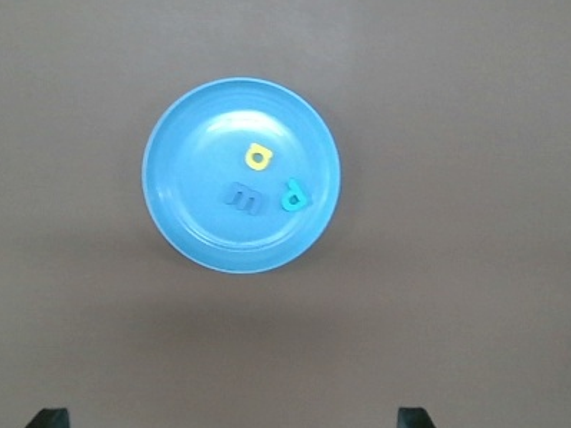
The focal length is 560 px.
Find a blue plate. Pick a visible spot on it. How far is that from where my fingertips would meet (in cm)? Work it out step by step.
Where the fingertips would meet: at (235, 420), depth ≈ 16.4 cm
Blue plate: at (242, 158), depth ≈ 57.2 cm
Forward = object depth − fingertip depth = 57.2 − 16.4 = 40.8 cm
Right of the fingertips ≈ -1.9 cm
Down from the fingertips ≈ -11.7 cm
Distance = √(forward² + right² + down²) = √(40.8² + (-1.9)² + (-11.7)²) = 42.5 cm
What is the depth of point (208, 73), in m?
0.561
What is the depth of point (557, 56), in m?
0.576
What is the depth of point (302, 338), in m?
0.612
